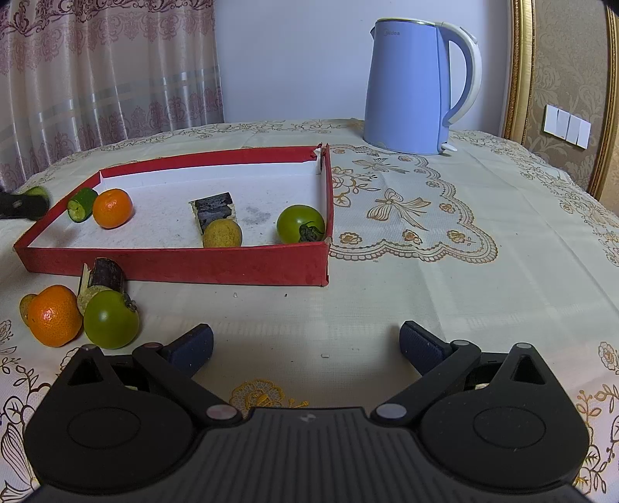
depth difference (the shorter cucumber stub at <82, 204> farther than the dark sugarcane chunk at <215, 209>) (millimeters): 47
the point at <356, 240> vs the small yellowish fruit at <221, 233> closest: small yellowish fruit at <221, 233>
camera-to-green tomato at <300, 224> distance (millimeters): 196
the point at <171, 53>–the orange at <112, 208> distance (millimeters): 1160
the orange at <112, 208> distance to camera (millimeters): 232
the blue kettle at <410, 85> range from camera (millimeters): 365
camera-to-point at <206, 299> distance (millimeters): 178
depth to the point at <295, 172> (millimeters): 321
